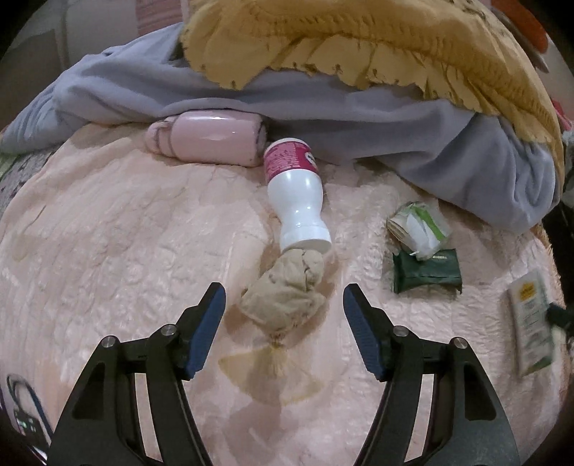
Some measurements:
Query: How far does the glossy white plastic bottle at (299, 200) lie from the point of view of this shot?
Result: 6.7 inches
Query: What's the spatial distance between the glossy white plastic bottle at (299, 200) and the crumpled beige cloth wad at (287, 294)?
Result: 2.9 inches
Query: In the actual world, the surface at (271, 387) is how far from the surface at (445, 167)?
Result: 10.3 inches
Query: Estimate the true distance between the surface at (274, 374) and the surface at (177, 224).
Result: 5.9 inches
Query: Which has the larger distance to the camera, the surface at (207, 158) or the crumpled beige cloth wad at (287, 294)?
Result: the surface at (207, 158)
Query: What's the 3D distance the surface at (371, 325) to the surface at (308, 54)?
Result: 9.4 inches
